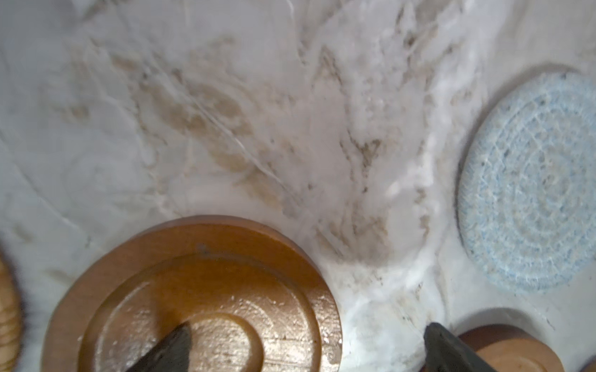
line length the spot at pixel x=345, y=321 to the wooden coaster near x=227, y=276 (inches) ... 2.4
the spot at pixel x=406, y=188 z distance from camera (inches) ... 4.3
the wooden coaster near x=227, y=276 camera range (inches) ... 3.6
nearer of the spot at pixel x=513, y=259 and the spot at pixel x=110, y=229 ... spot at pixel x=110, y=229
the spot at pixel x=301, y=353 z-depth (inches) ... 3.9
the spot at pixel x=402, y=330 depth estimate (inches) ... 4.6
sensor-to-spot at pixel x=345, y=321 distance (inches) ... 4.3
